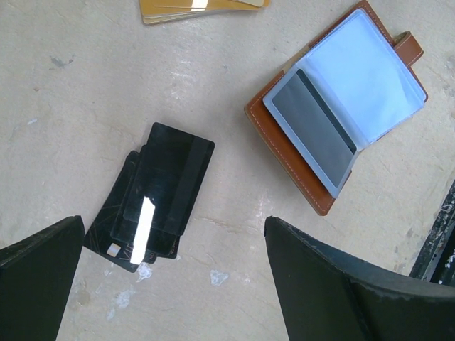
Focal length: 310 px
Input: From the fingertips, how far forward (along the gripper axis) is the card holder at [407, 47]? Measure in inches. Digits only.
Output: 6.2
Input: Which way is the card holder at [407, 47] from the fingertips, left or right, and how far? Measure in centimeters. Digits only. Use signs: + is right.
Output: 18.5
